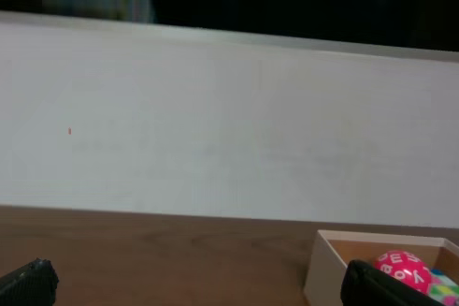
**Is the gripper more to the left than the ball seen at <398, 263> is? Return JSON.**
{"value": true}

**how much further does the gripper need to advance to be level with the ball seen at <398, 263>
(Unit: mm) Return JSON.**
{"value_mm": 206}

